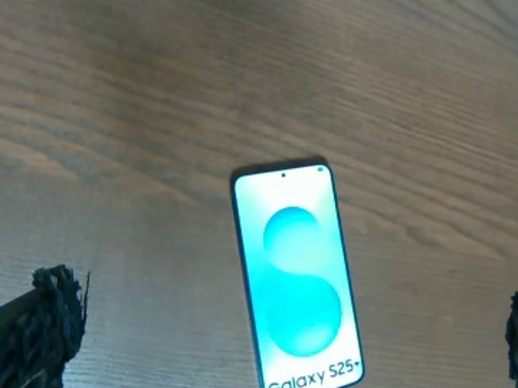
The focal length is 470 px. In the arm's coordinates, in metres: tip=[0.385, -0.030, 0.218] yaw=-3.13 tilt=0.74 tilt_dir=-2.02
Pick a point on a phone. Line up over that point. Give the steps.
Phone: pixel (284, 196)
Where the gripper would land: (162, 263)
Gap right in the image ~ 0.080 m
Gap up in the image ~ 0.045 m
Image right, in the arm's axes = (cos(yaw), sin(yaw)) = (cos(-3.13), sin(-3.13)) = (-1.000, -0.012)
Image up, in the arm's axes = (-sin(yaw), cos(yaw)) = (0.012, -1.000)
Move = gap right * image right + gap up * image up = 0.080 * (-1.000, -0.012) + 0.045 * (0.012, -1.000) = (-0.079, -0.046) m
Target = tip + move = (0.385, -0.030) + (-0.079, -0.046) = (0.306, -0.076) m
Distance to move = sqrt((-0.079)**2 + (-0.046)**2) = 0.091 m
Lined up before moving (within 0.02 m)? 0.091 >= 0.02, so no
